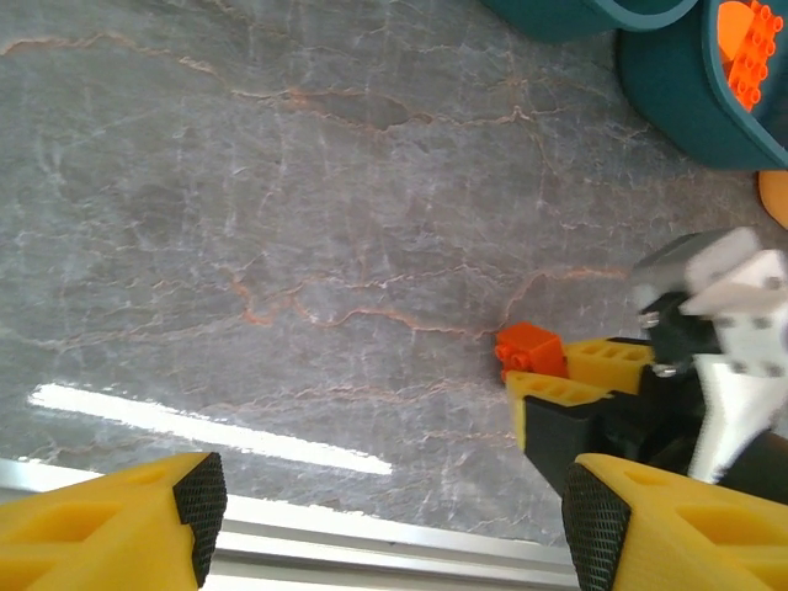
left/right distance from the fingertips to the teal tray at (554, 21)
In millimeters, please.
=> Right 76 mm.
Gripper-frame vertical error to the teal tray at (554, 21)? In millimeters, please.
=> Up 91 mm.
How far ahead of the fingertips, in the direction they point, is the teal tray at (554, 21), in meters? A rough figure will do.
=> 0.20 m.
